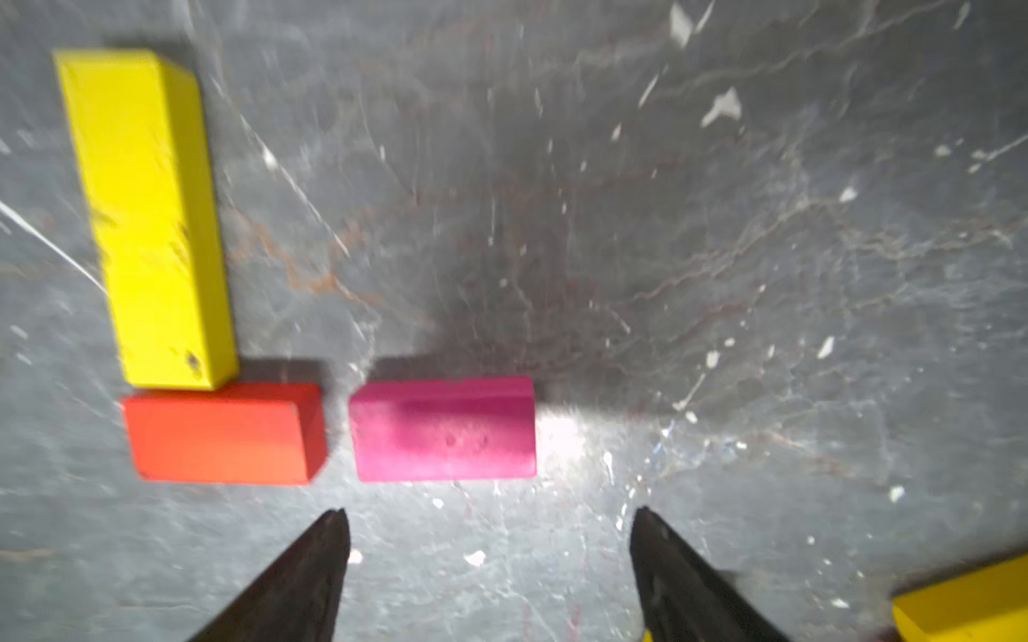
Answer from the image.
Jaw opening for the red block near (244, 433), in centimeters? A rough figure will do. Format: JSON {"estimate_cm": 3}
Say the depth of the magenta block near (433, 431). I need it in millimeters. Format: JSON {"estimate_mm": 113}
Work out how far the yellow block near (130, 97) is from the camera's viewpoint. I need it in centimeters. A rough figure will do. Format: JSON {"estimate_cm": 9}
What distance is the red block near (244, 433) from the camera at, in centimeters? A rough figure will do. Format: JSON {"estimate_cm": 12}
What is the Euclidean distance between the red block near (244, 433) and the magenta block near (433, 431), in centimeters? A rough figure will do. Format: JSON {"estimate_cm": 6}
